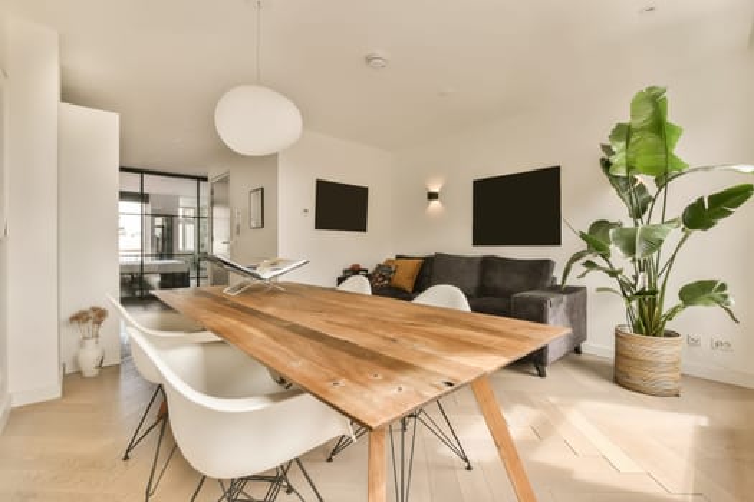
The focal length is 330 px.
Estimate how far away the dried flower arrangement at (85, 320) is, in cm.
273.6
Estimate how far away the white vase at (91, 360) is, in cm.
262.5
